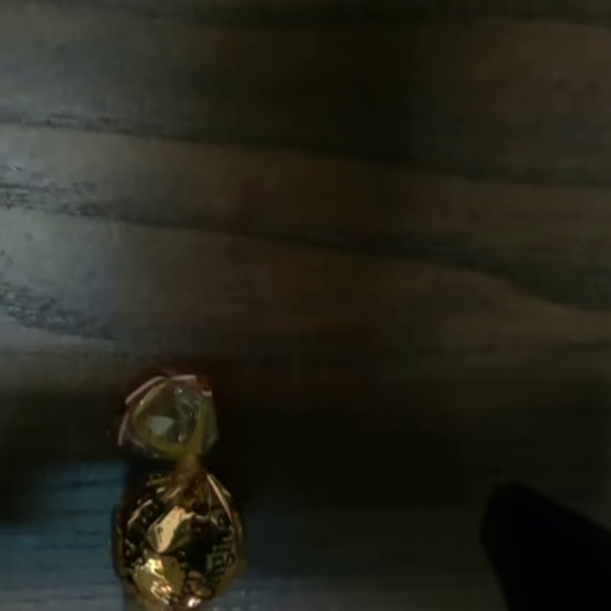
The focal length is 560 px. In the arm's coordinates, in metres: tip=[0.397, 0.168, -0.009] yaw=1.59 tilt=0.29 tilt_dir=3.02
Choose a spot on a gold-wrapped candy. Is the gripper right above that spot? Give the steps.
Gold-wrapped candy: pixel (177, 530)
Where the gripper would land: (237, 481)
Gap right in the picture ≈ -0.011 m
Gap up in the picture ≈ -0.004 m
Picture right, in the arm's axes = (cos(yaw), sin(yaw)) = (cos(1.59), sin(1.59)) = (-0.019, 1.000)
Picture up, in the arm's axes = (-sin(yaw), cos(yaw)) = (-1.000, -0.019)
Move = gap right · picture right + gap up · picture up = -0.011 · (-0.019, 1.000) + (-0.004) · (-1.000, -0.019) = (0.004, -0.011) m
New position = tip + move = (0.397, 0.168) + (0.004, -0.011) = (0.401, 0.157) m
Length of the move = √(0.004² + (-0.011)²) = 0.012 m
Lined up (within 0.02 m)? 0.012 < 0.02, so yes
